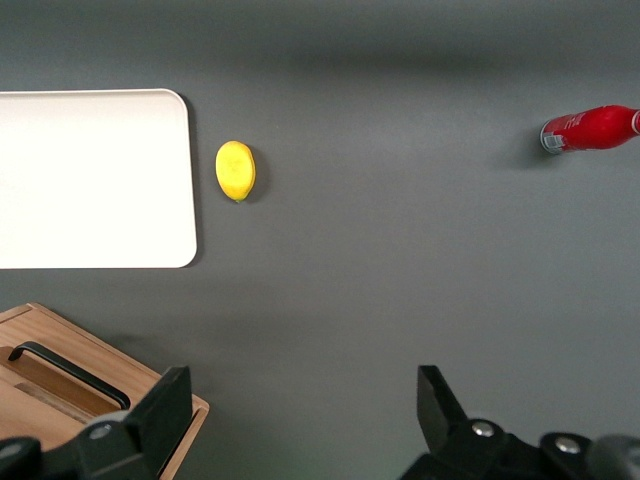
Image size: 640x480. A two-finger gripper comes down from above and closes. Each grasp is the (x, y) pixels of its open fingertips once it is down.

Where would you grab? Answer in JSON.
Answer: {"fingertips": [[221, 192], [259, 149]]}

